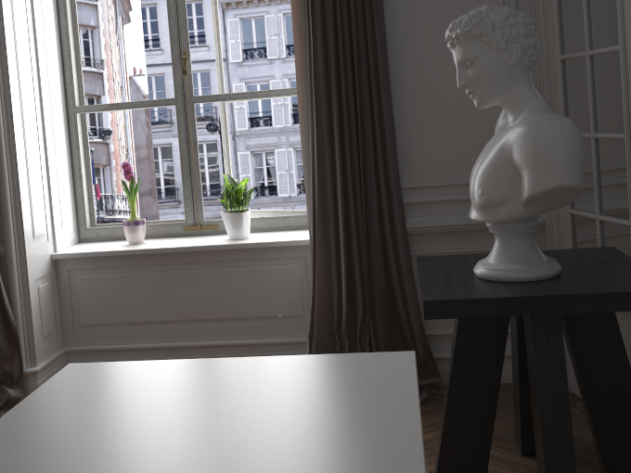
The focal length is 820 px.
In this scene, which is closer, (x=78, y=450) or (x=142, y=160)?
(x=78, y=450)

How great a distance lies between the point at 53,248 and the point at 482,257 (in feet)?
8.16

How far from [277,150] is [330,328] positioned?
383 cm

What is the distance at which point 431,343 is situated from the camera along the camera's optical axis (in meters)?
4.08

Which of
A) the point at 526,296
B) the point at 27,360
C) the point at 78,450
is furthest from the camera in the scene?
the point at 27,360

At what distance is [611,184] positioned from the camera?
3294 millimetres

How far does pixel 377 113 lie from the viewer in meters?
3.79

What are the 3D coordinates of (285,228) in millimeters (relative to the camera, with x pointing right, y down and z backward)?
(-175, -47, -4743)

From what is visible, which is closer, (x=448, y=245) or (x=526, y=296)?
(x=526, y=296)

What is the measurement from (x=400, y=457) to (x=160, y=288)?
3226 millimetres

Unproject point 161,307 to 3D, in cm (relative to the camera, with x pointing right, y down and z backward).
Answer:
(-85, 39, -455)

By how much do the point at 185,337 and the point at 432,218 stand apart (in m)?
1.55

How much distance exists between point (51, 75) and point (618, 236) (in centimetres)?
311

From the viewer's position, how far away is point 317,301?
3982mm

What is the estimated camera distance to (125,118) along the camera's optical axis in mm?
7502

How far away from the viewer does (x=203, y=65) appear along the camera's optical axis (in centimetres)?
747

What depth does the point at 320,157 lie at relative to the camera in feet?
12.8

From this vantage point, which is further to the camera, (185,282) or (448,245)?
(185,282)

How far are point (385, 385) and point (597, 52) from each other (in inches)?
78.2

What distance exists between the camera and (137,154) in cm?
756

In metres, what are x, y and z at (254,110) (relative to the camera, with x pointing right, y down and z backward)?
(-0.56, -1.17, -7.53)

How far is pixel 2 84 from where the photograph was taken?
4.06 meters

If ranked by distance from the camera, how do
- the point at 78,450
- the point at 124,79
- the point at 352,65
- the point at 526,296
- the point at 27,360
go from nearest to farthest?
the point at 78,450 → the point at 526,296 → the point at 352,65 → the point at 27,360 → the point at 124,79
